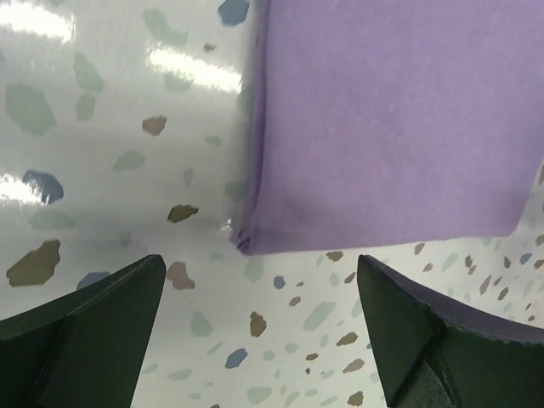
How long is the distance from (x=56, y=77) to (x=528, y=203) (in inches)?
14.35

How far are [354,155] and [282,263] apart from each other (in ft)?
0.261

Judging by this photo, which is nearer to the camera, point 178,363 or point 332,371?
point 178,363

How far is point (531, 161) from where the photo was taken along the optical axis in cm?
28.2

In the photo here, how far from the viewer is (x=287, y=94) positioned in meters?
0.174

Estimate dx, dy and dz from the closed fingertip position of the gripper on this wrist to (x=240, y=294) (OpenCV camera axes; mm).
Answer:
(-14, 28, 49)

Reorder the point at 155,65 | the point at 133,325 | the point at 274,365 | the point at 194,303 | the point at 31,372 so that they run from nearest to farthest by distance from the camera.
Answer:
the point at 31,372 → the point at 133,325 → the point at 155,65 → the point at 194,303 → the point at 274,365

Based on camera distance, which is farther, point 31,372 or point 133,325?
point 133,325

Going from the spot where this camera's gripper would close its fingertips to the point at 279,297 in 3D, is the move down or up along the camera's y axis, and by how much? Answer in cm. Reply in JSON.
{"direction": "down", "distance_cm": 3.3}

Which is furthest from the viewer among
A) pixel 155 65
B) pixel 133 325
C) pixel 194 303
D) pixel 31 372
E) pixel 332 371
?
pixel 332 371

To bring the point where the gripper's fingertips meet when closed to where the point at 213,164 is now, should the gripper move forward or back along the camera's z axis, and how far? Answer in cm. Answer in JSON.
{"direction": "forward", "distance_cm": 1.9}

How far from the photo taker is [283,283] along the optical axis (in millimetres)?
208

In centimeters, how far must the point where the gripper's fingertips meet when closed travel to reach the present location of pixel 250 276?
5.2

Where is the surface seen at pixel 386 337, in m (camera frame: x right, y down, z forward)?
(0.036, 0.043, 0.109)

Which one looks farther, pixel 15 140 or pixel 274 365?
pixel 274 365

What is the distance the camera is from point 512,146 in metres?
0.266

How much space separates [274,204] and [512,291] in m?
0.301

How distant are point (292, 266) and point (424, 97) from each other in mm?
138

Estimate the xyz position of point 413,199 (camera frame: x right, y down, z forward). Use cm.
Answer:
(9.7, -0.5, 23.6)

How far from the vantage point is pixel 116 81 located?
5.48 inches

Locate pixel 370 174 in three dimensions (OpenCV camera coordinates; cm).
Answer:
(5.9, -2.1, 21.2)

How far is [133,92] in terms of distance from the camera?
0.143 m

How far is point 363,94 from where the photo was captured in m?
0.193

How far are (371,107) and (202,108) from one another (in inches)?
4.00

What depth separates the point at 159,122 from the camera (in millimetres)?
151

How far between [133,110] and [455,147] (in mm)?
213

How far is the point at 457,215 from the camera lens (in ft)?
0.860
